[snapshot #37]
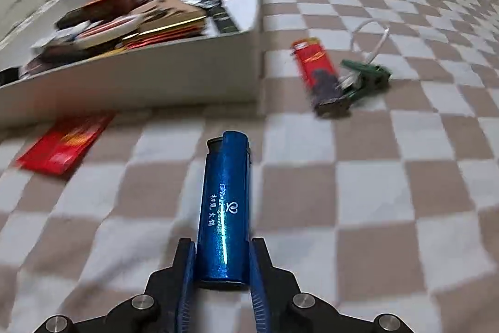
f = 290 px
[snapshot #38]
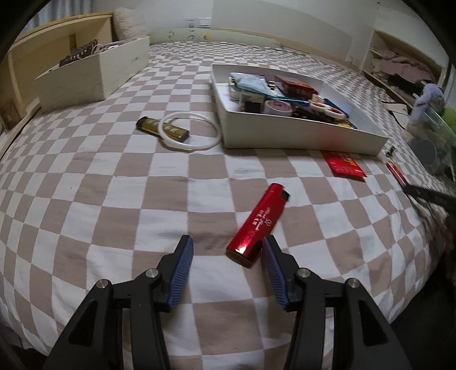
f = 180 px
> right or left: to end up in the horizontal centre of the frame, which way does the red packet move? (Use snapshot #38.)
Left
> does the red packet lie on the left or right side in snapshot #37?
Left
